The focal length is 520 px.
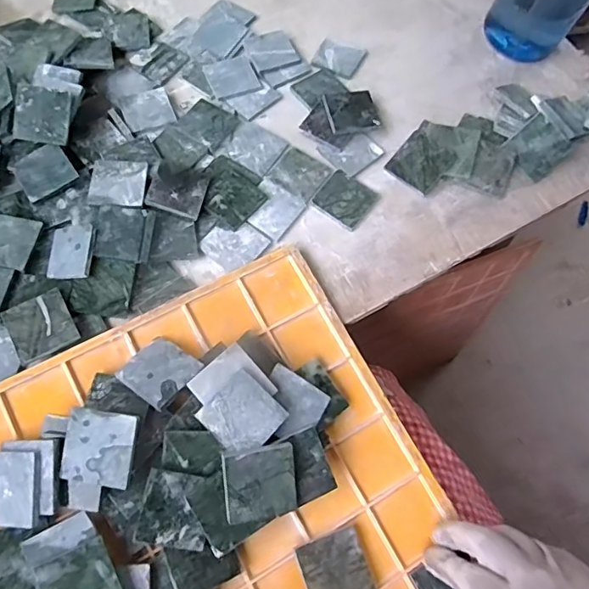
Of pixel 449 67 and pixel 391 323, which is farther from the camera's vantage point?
pixel 391 323

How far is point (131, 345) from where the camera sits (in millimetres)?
399

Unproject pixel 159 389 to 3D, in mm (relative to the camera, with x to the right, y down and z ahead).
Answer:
(-100, 70, 370)

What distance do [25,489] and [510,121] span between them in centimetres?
52.6

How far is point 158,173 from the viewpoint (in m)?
0.45

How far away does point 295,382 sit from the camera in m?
0.39

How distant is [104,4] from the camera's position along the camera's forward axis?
54.9 cm

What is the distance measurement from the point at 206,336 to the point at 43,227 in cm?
17.3

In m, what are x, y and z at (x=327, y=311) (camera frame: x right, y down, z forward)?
(0.025, 0.014, 0.438)

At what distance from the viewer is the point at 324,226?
18.83 inches

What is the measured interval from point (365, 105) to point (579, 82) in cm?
24.4

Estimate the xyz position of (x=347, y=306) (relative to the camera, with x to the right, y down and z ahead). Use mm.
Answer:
(43, 10, 450)

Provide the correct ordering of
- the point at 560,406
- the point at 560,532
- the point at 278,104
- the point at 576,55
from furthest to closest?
the point at 560,406 > the point at 560,532 > the point at 576,55 > the point at 278,104

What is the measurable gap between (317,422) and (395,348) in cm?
40.5

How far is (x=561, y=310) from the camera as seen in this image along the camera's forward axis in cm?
99.7

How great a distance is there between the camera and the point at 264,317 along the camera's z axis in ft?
1.40

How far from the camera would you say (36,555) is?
0.33 metres

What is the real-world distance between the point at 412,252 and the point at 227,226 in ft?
0.55

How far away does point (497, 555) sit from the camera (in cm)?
34.9

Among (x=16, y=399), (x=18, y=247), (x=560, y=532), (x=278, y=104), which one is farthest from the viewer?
(x=560, y=532)

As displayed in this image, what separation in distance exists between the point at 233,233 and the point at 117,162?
0.12 meters

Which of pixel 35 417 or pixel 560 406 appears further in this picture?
pixel 560 406

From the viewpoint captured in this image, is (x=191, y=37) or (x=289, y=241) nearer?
(x=289, y=241)
